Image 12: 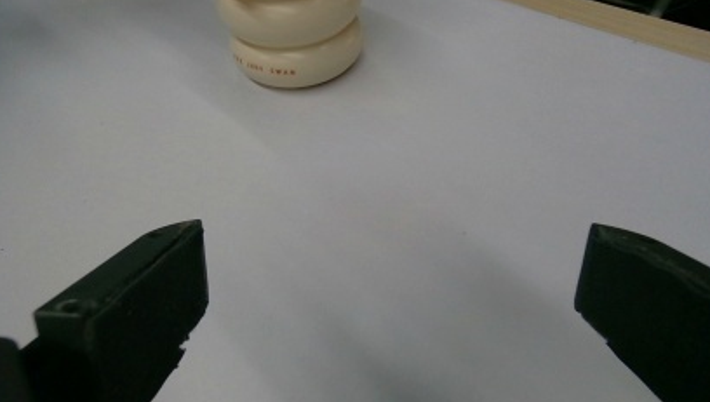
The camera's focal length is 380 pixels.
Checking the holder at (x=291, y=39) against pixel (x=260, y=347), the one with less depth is pixel (x=260, y=347).
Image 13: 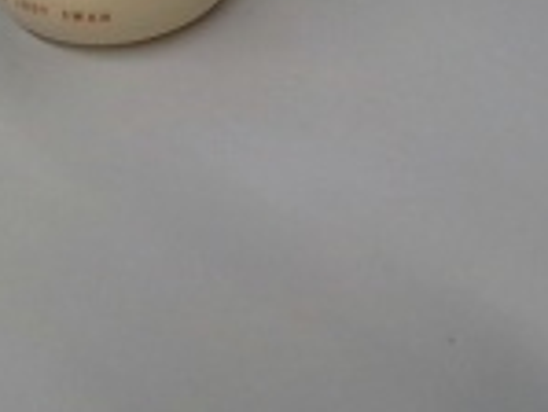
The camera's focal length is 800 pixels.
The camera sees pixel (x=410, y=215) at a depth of 24.5 cm.
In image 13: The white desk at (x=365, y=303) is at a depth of 22.5 cm.
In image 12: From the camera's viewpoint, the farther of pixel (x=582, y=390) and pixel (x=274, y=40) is pixel (x=274, y=40).
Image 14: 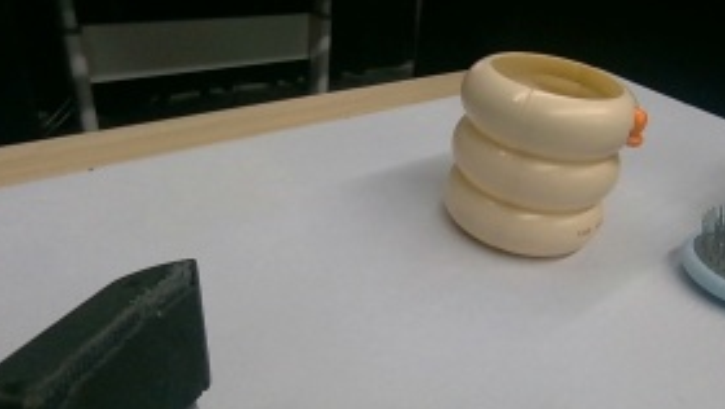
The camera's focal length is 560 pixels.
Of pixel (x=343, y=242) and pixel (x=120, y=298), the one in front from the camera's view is pixel (x=120, y=298).
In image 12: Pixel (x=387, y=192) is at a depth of 22.2 cm.
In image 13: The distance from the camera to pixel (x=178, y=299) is 22.8 cm.
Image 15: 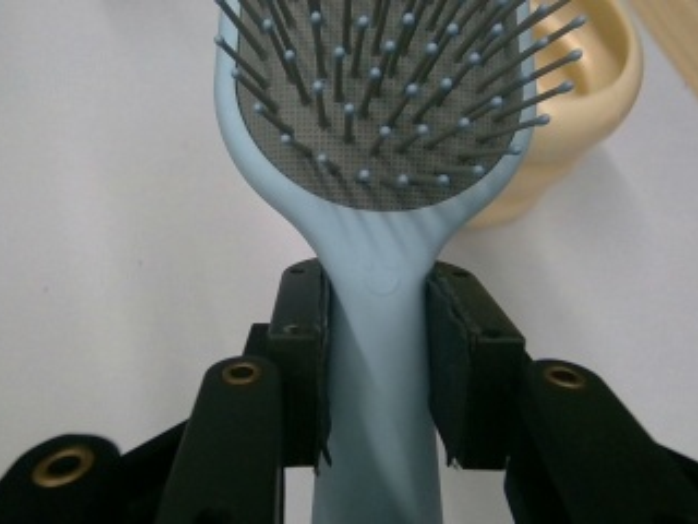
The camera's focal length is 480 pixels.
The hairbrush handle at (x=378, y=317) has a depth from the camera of 8.7 cm.
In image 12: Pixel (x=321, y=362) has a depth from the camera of 16.7 cm.
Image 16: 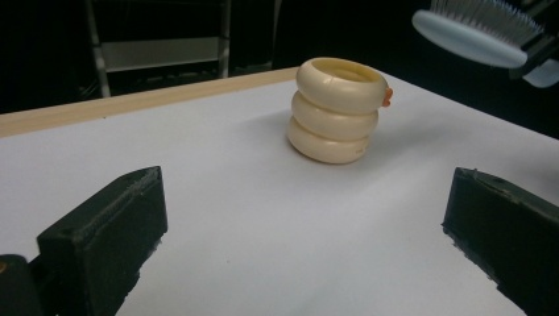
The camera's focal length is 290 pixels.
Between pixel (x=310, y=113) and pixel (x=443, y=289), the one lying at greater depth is pixel (x=310, y=113).
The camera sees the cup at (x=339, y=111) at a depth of 29.5 cm.
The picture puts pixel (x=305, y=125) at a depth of 31.9 cm.
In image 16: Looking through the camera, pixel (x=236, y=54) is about 233.0 cm away.
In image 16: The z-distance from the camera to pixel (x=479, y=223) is 7.8 cm.
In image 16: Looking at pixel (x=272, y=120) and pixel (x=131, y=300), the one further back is pixel (x=272, y=120).
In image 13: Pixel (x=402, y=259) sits 23.5 cm from the camera.
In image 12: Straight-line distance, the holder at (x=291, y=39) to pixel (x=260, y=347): 18.8 cm.
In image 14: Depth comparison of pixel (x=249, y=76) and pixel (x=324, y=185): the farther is pixel (x=249, y=76).
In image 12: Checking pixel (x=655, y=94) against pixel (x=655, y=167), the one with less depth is pixel (x=655, y=167).
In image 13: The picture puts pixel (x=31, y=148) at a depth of 26.6 cm.
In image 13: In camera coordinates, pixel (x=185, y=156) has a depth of 26.3 cm.
